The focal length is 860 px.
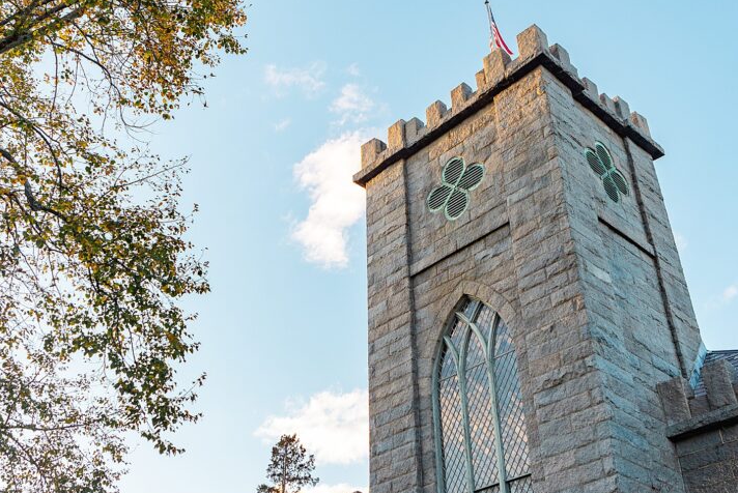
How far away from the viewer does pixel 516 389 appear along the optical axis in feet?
40.5

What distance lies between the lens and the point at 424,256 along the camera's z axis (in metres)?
14.9

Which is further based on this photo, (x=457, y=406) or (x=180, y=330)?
(x=457, y=406)

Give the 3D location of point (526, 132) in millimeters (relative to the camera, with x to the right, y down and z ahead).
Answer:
(2602, -1896, 14223)

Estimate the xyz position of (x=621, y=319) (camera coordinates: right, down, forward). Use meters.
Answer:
(3.63, 1.05, 12.34)

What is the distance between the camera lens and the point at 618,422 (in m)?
10.8

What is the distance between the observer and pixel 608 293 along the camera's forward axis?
1243cm

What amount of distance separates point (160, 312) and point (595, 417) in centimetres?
551

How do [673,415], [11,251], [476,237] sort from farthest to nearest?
[476,237]
[673,415]
[11,251]

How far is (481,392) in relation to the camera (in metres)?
12.8

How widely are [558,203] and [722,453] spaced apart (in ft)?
13.7

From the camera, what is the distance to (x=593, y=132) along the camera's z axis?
50.3 feet

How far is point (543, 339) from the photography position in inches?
472

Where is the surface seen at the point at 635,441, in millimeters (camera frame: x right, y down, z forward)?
(3392, 2482, 10888)

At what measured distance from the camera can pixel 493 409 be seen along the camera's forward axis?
12486 mm

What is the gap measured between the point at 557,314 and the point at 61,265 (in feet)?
21.5

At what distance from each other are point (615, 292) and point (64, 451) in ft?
25.7

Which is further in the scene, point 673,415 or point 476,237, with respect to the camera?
point 476,237

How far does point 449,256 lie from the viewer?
569 inches

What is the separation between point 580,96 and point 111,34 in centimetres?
861

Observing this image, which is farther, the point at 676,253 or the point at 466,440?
the point at 676,253

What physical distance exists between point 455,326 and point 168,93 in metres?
6.02

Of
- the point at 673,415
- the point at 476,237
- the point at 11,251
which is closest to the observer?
the point at 11,251
